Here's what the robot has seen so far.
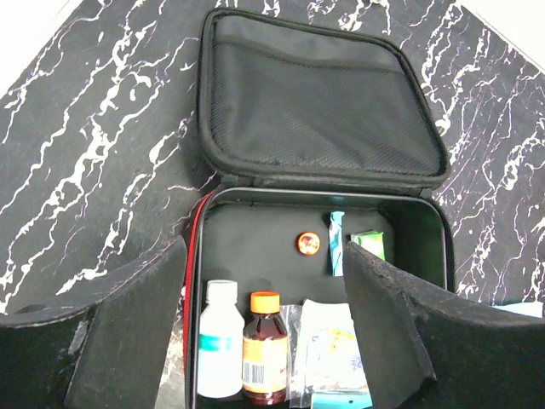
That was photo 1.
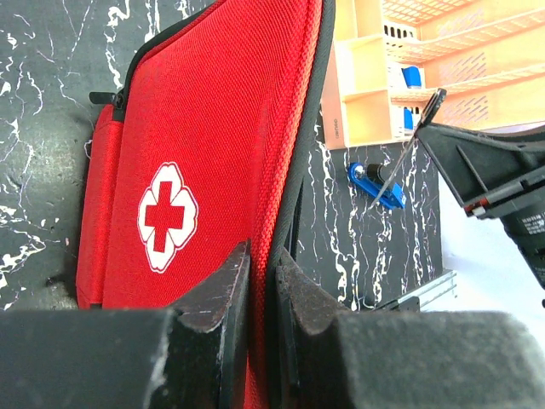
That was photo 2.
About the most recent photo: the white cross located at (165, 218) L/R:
left
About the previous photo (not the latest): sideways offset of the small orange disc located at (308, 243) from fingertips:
46 mm right
